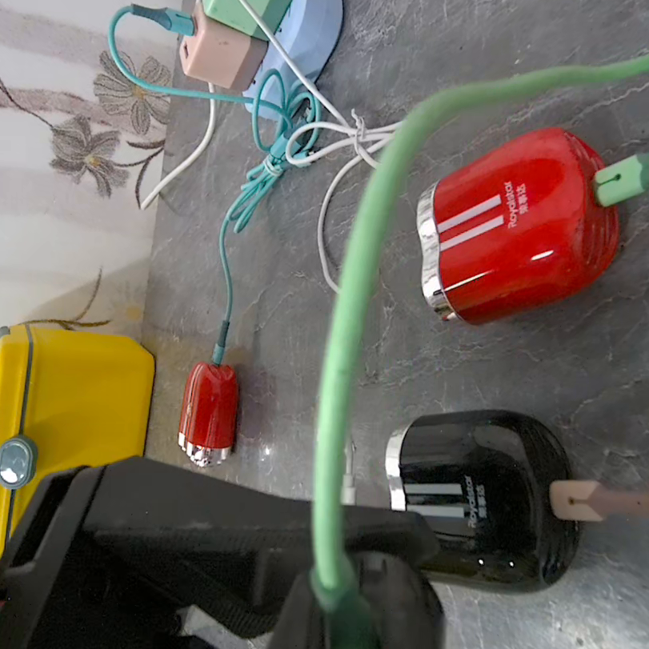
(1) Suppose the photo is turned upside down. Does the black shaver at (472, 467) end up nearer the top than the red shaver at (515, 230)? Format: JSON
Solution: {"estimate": "yes"}
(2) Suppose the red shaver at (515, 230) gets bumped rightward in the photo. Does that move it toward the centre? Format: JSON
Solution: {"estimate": "no"}
